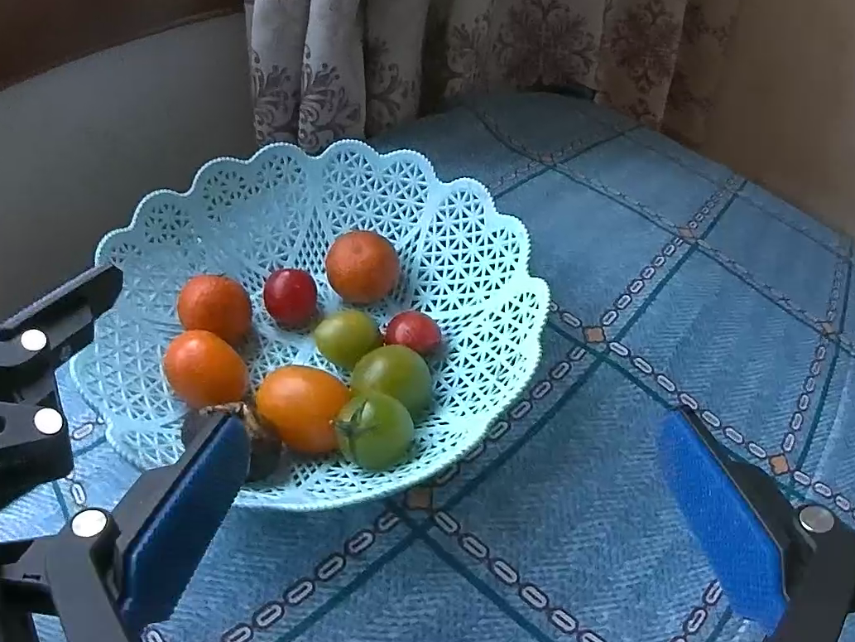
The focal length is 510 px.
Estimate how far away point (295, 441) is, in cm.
19.1
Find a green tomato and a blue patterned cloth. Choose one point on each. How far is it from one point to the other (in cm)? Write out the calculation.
Green tomato: at (376, 430), depth: about 17.7 cm
Blue patterned cloth: at (528, 610), depth: about 16.4 cm
Difference in the image plane: about 9.3 cm
Depth difference = 17.7 - 16.4 = 1.3 cm
Distance = sqrt(difference in the image plane^2 + depth difference^2) = sqrt(9.3^2 + 1.3^2) = 9.4 cm
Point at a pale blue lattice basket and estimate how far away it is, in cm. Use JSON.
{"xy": [261, 213], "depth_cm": 28.6}
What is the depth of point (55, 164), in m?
0.298
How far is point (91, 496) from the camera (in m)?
0.172
